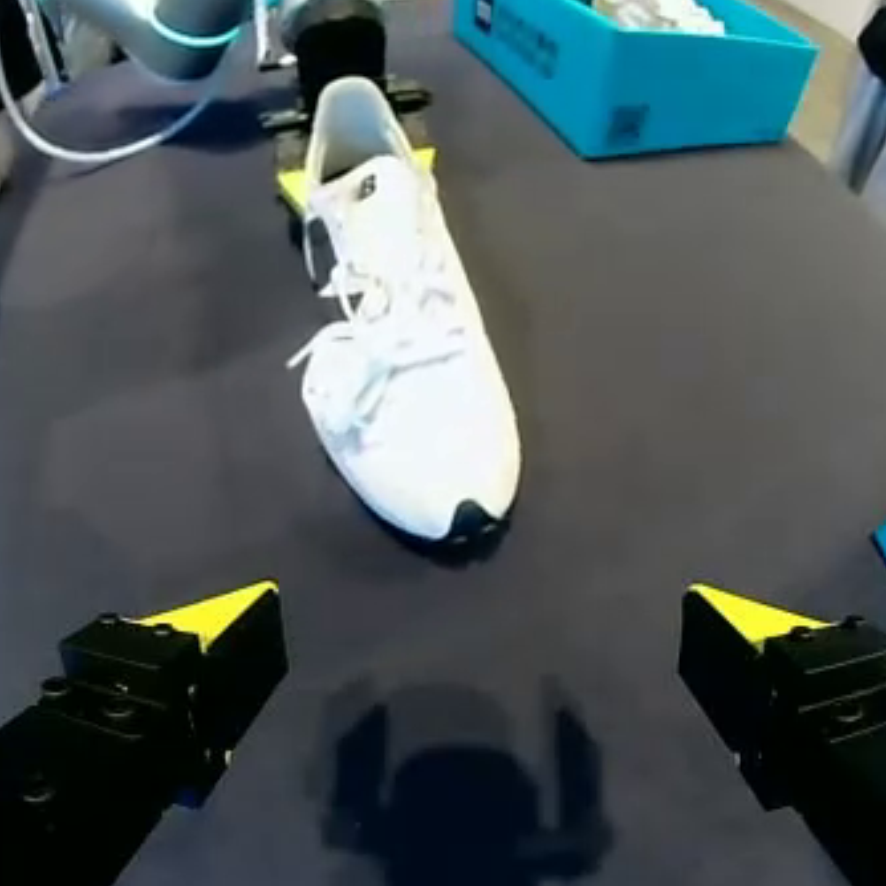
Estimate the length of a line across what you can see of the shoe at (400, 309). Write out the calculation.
Real size ≈ 8.5 cm
Edge pixels: (309, 342), (467, 286)
Size in the image = √((467 - 309)² + (342 - 286)²) = 168 px
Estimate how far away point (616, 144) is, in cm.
49.2
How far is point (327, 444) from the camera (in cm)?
26.8
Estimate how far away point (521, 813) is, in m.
0.215
